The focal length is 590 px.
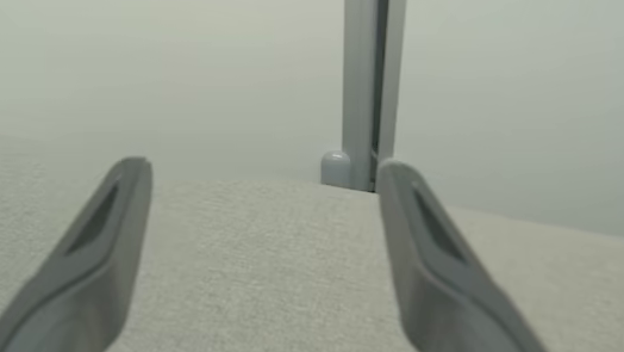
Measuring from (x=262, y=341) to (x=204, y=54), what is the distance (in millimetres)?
494

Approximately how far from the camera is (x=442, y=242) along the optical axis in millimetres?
92

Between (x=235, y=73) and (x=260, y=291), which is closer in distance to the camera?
(x=260, y=291)

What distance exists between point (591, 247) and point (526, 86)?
27.9 centimetres

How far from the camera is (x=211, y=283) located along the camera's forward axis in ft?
1.073

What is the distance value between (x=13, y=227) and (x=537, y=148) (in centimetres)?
52.0

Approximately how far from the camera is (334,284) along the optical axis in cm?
33.0

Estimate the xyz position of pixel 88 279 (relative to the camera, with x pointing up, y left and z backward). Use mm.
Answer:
(-14, 30, -78)

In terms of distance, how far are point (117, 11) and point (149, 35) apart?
0.052 metres

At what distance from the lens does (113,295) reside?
82mm

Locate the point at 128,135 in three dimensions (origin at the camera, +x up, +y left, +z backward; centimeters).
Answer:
(5.9, 26.5, -81.9)

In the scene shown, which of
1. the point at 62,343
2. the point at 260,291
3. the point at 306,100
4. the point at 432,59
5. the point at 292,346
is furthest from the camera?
the point at 306,100

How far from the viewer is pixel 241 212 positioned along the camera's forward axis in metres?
0.401

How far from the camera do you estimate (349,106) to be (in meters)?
0.692

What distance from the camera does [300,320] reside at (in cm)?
30.3

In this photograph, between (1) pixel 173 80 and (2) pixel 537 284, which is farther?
(1) pixel 173 80

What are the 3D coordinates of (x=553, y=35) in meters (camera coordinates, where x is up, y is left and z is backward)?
(0.139, -0.235, -0.579)

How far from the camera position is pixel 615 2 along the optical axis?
1.796 feet

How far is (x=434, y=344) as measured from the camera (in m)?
0.084

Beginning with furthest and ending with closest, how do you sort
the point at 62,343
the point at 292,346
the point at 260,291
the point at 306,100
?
1. the point at 306,100
2. the point at 260,291
3. the point at 292,346
4. the point at 62,343

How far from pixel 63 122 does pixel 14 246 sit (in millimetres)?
538

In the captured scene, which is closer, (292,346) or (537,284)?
(292,346)

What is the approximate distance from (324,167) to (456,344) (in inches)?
26.13
